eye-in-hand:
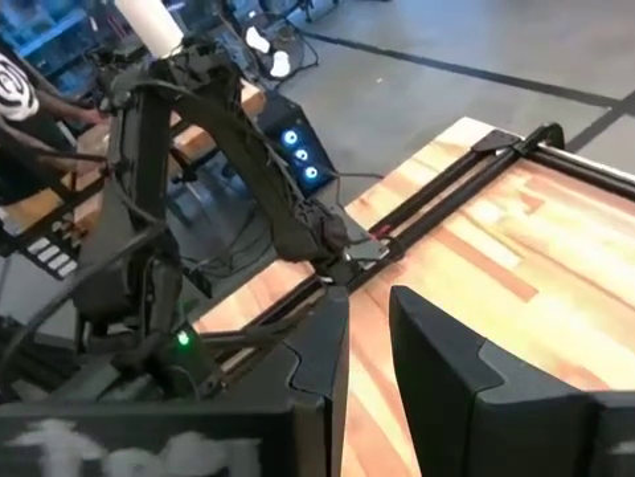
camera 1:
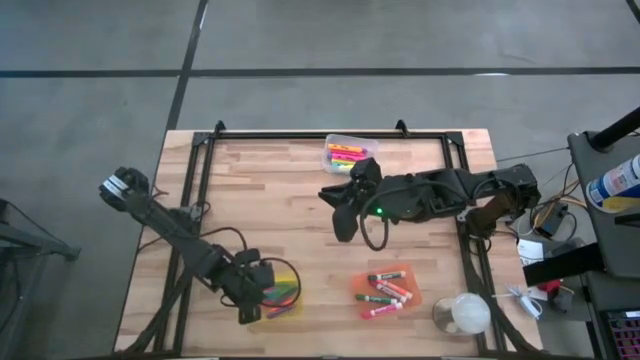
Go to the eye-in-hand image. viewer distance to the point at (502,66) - 8.1 ft
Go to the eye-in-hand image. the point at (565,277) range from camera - 1.7 ft
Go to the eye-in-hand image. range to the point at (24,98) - 5.8 ft
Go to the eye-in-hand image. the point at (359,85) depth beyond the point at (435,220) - 8.2 ft
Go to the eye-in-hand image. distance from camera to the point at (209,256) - 7.4 ft
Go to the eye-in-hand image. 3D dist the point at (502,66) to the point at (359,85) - 3.5 ft
